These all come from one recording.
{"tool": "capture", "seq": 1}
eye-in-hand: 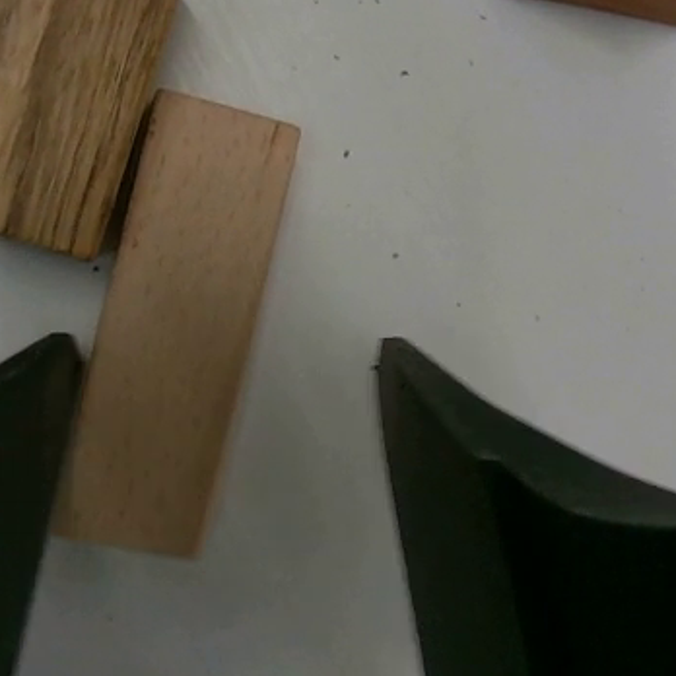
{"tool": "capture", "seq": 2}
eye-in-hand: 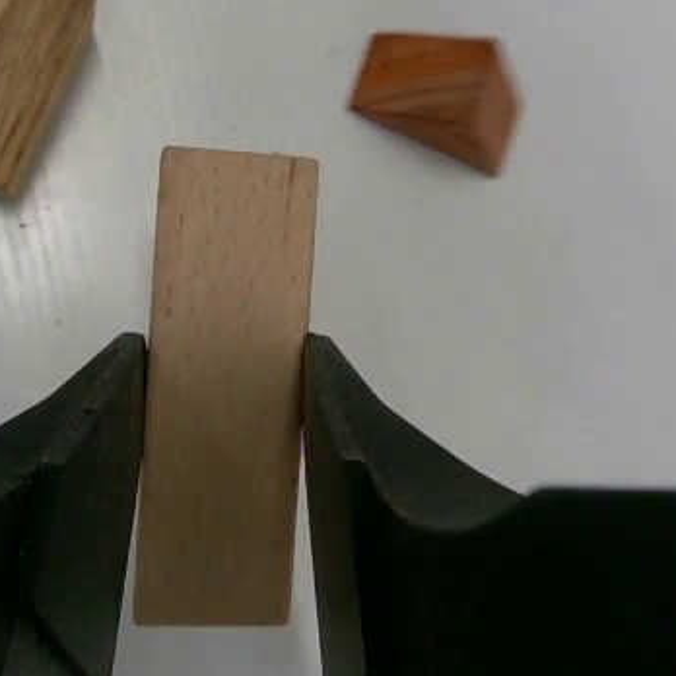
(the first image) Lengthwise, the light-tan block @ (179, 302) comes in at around 0.09 metres.
